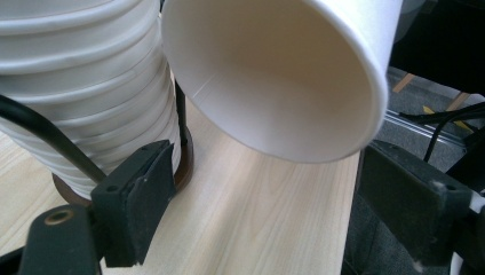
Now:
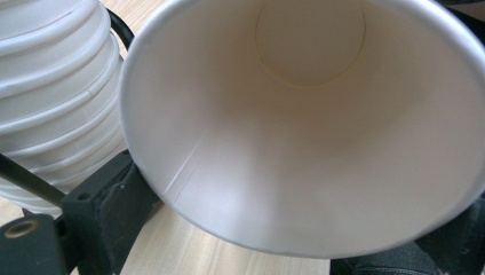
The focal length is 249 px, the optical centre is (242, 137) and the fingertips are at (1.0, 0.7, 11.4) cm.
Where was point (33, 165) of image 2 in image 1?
[76, 136]
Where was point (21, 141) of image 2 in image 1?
[69, 112]
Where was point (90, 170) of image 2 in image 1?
[124, 147]
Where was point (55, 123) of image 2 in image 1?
[101, 97]
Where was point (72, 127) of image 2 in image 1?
[115, 104]
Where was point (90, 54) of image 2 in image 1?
[140, 34]
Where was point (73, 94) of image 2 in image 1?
[121, 72]
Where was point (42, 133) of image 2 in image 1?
[88, 106]
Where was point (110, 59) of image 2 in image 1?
[155, 40]
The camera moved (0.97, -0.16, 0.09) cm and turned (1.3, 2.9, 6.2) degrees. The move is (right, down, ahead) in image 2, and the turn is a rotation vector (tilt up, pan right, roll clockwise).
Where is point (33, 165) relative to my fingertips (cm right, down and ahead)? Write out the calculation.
Match in image 1: (76, 136)
Lens distortion: small
Without the rotation = (76, 136) rotated by (-1.3, -2.9, -6.2) degrees = (58, 161)
Parallax in x = 58 - 33 = 25 px
Pixels from centre = 58 - 242 = -184 px
Depth = (focal length * move right - pixels from centre * move ahead) / parallax = (249 * 0.97 - (-184) * 0.09) / 25 = (241.53 - (-16.56)) / 25 = 258.09 / 25 = 10.3 cm
Right of the camera = (x - centre x) * depth / focal length = (33 - 242) * 10.3 / 249 = -8.6 cm
Down from the camera = (y - centre y) * depth / focal length = (165 - 137) * 10.3 / 249 = 1.2 cm
Offset = (right, down, depth) - fingertips = (-8.6, 1.2, 10.3) - (1.0, 0.7, 11.4) = (-9.6, 0.5, -1.1) cm
Would closing now pinch that exact spot? no
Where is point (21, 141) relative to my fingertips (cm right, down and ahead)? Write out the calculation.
Match in image 1: (69, 112)
Lens distortion: small
Without the rotation = (69, 112) rotated by (-1.3, -2.9, -6.2) degrees = (48, 137)
Parallax in x = 48 - 21 = 27 px
Pixels from centre = 48 - 242 = -194 px
Depth = (focal length * move right - pixels from centre * move ahead) / parallax = (249 * 0.97 - (-194) * 0.09) / 27 = (241.53 - (-17.46)) / 27 = 258.99 / 27 = 9.6 cm
Right of the camera ~ -8.7 cm
Down from the camera ~ 0.1 cm
Offset = (right, down, depth) - fingertips = (-8.7, 0.1, 9.6) - (1.0, 0.7, 11.4) = (-9.7, -0.6, -1.8) cm
Would closing now pinch that exact spot? no
